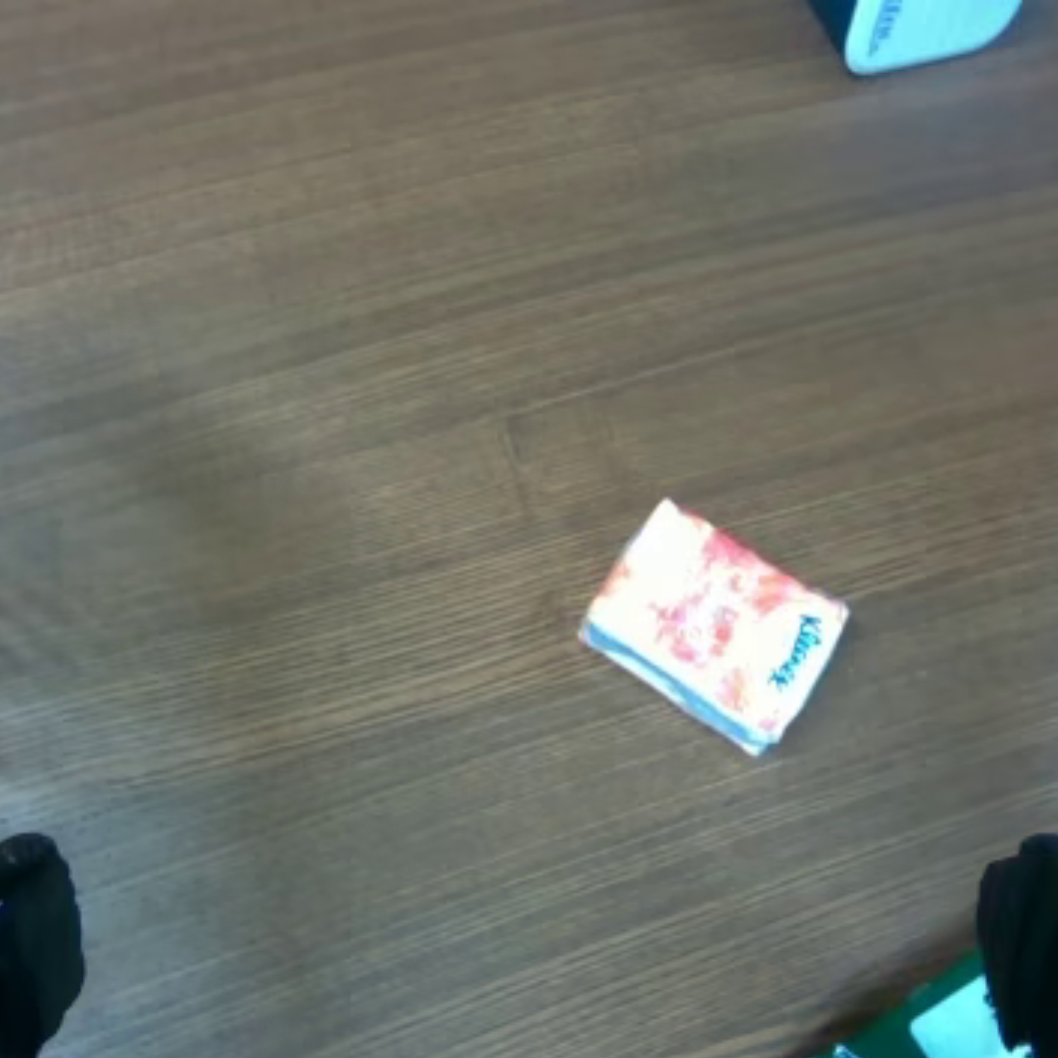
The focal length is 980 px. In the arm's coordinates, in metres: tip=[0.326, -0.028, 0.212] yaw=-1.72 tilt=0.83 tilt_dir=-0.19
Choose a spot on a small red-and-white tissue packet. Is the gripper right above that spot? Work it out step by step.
Small red-and-white tissue packet: pixel (705, 618)
Spot straight below the gripper: (506, 909)
Gap right in the image ≈ 0.061 m
Gap up in the image ≈ 0.089 m
Image right, in the arm's axes = (cos(yaw), sin(yaw)) = (cos(-1.72), sin(-1.72)) = (-0.149, -0.989)
Image up, in the arm's axes = (-sin(yaw), cos(yaw)) = (0.989, -0.149)
Move = gap right × image right + gap up × image up = 0.061 × (-0.149, -0.989) + 0.089 × (0.989, -0.149) = (0.079, -0.074) m
New position = tip + move = (0.326, -0.028) + (0.079, -0.074) = (0.405, -0.102) m
Length of the move = √(0.079² + (-0.074)²) = 0.108 m
Lined up (within 0.02 m)? 0.108 ≥ 0.02, so no
